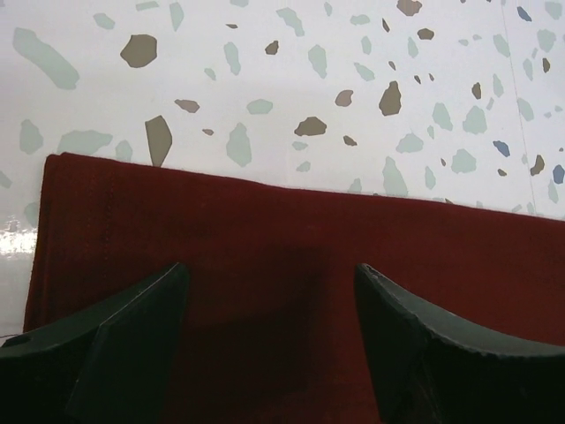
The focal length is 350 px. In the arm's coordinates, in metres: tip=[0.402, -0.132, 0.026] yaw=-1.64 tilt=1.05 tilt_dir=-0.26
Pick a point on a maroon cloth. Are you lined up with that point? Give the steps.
Maroon cloth: pixel (271, 348)
Going straight down, the gripper lands at: (260, 272)
Gap right in the image ≈ 0.006 m
Gap up in the image ≈ -0.036 m
Image right, in the arm's axes = (cos(yaw), sin(yaw)) = (cos(-1.64), sin(-1.64)) = (-0.069, -0.998)
Image up, in the arm's axes = (-sin(yaw), cos(yaw)) = (0.998, -0.069)
Move = gap right * image right + gap up * image up = 0.006 * (-0.069, -0.998) + (-0.036) * (0.998, -0.069) = (-0.036, -0.004) m
Goal = tip + move = (0.402, -0.132) + (-0.036, -0.004) = (0.366, -0.136) m
Length of the move = sqrt((-0.036)^2 + (-0.004)^2) = 0.036 m
Lined up (within 0.02 m)? 0.036 >= 0.02, so no
